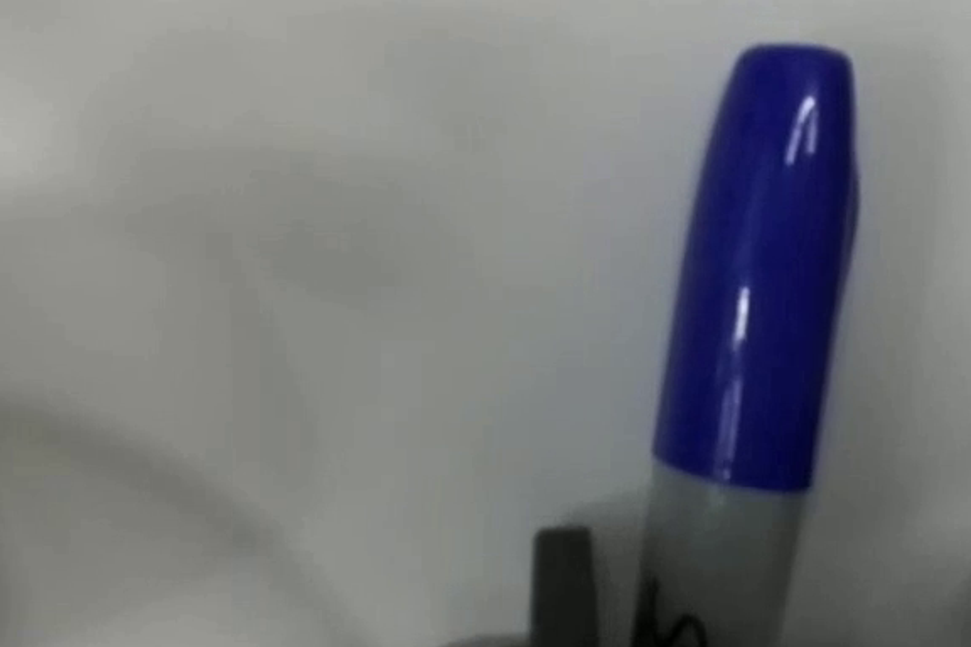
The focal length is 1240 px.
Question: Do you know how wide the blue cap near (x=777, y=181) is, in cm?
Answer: 1.8 cm.

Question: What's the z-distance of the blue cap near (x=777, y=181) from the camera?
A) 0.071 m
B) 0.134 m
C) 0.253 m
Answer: B) 0.134 m

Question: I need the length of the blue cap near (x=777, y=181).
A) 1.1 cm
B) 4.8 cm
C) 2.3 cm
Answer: B) 4.8 cm

